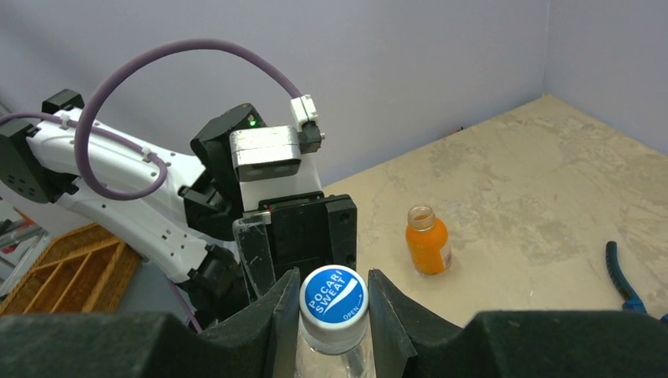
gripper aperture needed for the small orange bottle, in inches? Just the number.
2.4
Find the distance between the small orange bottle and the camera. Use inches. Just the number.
19.7
